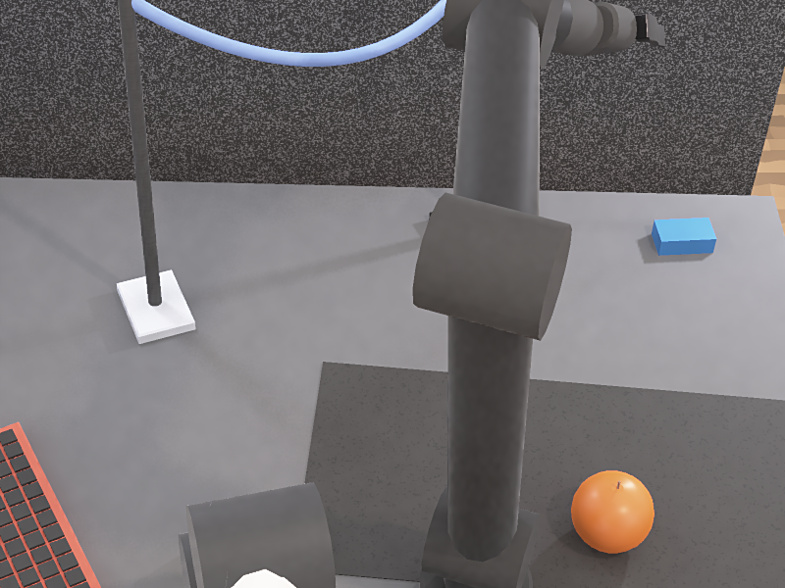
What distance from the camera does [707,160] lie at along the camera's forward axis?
6.600 ft

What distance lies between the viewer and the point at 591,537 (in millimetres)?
1479

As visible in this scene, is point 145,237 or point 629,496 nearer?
point 629,496

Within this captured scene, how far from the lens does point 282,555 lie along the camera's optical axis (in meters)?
1.084

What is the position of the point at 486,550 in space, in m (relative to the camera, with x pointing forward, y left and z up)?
(1.345, -0.081, -0.222)

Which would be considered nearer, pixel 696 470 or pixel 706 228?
pixel 696 470

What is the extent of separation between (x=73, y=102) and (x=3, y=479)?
23.16 inches

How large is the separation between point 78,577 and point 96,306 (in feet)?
1.230

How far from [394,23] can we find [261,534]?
3.022ft

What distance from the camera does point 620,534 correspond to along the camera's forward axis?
1467mm

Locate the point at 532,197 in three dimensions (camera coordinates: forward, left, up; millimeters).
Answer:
(1084, -97, 67)

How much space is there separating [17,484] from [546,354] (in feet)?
1.890

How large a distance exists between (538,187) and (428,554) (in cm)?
40.9

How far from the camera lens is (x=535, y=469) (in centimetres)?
158.3

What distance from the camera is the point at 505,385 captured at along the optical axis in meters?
1.120

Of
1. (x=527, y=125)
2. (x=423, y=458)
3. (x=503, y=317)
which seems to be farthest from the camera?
(x=423, y=458)

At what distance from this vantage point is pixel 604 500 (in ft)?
4.822

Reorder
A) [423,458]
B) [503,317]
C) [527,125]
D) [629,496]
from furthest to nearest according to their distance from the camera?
[423,458], [629,496], [527,125], [503,317]

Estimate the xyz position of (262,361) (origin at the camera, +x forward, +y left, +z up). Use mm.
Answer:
(1677, 140, -72)

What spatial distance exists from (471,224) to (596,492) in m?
0.536

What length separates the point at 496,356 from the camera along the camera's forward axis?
3.555 ft

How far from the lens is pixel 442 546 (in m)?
1.371
